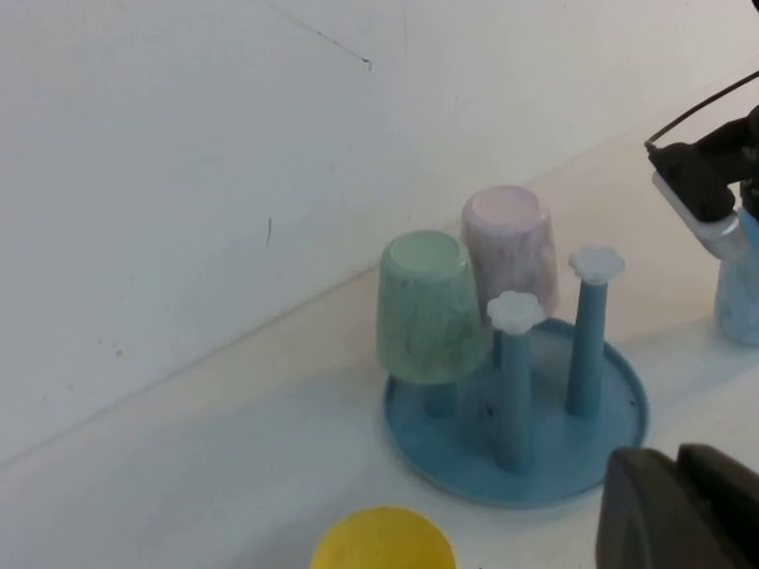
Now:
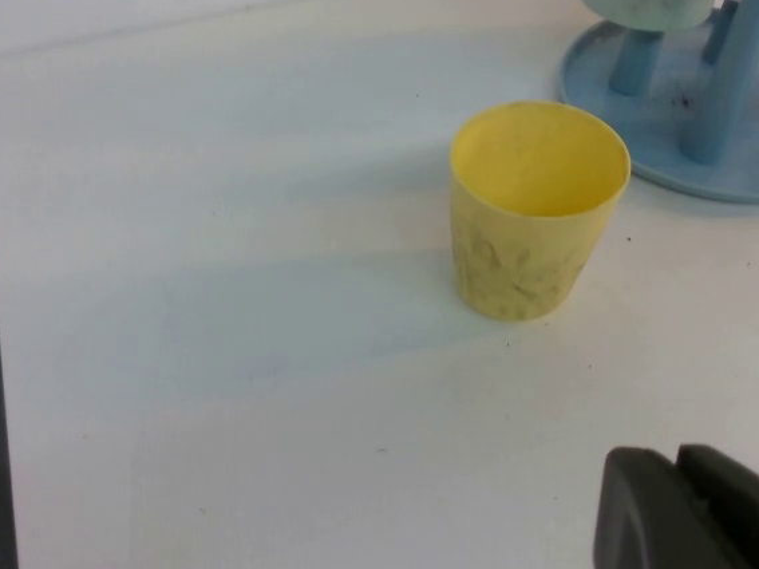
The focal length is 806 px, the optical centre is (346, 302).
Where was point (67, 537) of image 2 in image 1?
out of view
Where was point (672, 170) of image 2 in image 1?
[496, 486]
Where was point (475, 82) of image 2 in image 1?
[317, 438]
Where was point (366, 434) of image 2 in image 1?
out of view
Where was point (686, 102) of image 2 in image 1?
[490, 411]
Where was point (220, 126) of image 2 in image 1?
[103, 554]
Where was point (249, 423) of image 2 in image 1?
out of view
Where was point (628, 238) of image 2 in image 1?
out of view
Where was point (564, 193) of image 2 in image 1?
[413, 568]
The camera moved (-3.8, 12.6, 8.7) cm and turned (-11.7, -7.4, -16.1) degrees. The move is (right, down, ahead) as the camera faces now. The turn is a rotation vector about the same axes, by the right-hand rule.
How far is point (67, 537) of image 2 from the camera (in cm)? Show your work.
In image 1: out of view, so can't triangulate
Estimated depth ≈ 34.4 cm
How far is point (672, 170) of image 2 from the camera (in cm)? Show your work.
In image 1: (496, 486)
Lens distortion: small
Without the rotation = (496, 486) rotated by (11.7, 7.4, 16.1) degrees = (565, 372)
Disparity in y = 372 − 170 = 202 px
Pixels from centre = 372 − 302 = 70 px
Depth = (focal length × move down − pixels from centre × move ahead) / disparity = (806 × 12.6 − 70 × 8.7) / 202 = (10155.6 − 609) / 202 = 9546.6 / 202 = 47.3 cm
